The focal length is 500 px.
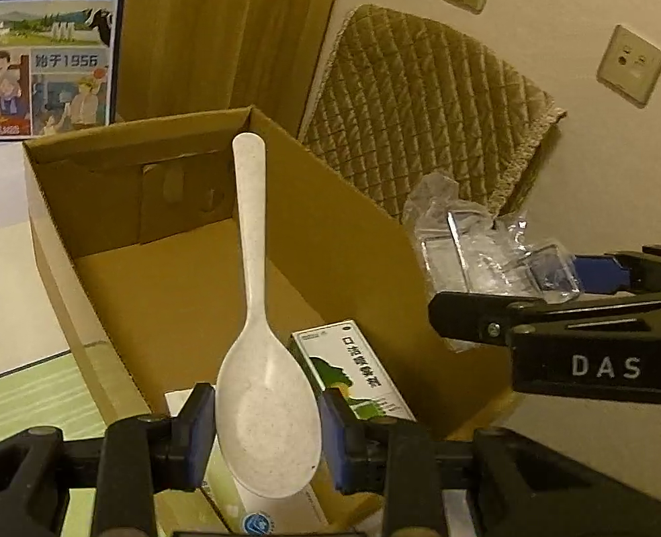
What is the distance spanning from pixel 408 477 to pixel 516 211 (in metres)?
0.739

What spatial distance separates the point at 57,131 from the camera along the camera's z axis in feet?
1.717

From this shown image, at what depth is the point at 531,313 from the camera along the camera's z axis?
0.499 feet

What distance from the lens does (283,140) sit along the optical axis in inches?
16.07

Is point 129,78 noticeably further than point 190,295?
Yes

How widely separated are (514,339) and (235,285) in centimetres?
32.9

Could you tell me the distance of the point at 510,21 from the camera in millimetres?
657

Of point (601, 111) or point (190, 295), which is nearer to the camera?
point (190, 295)

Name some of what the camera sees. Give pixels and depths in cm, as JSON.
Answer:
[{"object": "cardboard box", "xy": [172, 278], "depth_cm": 42.0}, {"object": "white spoon", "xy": [263, 380], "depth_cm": 15.3}]

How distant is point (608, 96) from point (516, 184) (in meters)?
0.192

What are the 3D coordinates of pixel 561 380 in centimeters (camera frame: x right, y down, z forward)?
(6.5, 3.0, 12.7)

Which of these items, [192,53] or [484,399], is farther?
[192,53]

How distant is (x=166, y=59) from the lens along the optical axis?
0.710 metres

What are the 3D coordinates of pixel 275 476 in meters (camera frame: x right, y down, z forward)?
(-0.015, 0.062, 0.140)

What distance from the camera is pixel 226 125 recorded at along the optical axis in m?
0.417

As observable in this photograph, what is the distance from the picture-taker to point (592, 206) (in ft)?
2.170

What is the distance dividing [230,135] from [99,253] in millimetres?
158

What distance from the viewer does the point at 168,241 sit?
0.453 meters
